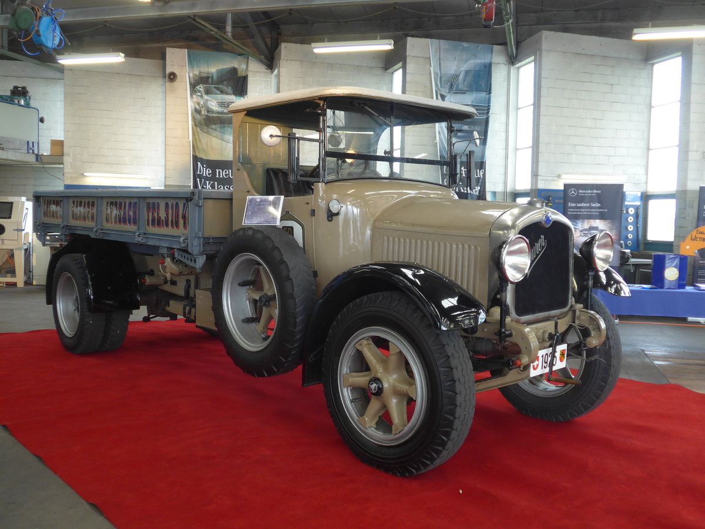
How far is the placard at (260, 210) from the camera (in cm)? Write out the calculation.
Edges: (244, 210), (282, 210)
Physical size ≈ 25.9 cm
Size in the image = 282 − 244 = 38 px
Focal length ≈ 690 px
Depth = focal length × physical size / size in the image = 690 × 25.9 / 38 = 470.3 cm
